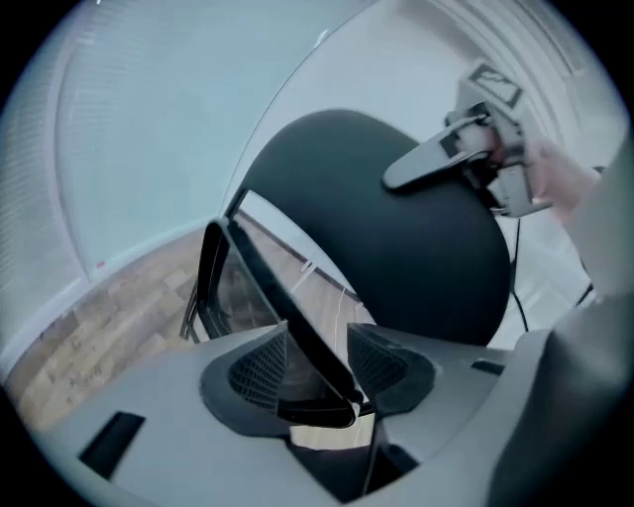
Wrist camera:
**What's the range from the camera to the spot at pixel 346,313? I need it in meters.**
1.58 metres

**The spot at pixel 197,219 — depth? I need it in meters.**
1.01 metres

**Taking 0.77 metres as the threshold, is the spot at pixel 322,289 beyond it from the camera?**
Yes

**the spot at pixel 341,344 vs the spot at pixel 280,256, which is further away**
The spot at pixel 280,256

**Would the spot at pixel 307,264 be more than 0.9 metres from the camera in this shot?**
Yes

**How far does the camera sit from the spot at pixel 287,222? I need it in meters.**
1.52 metres

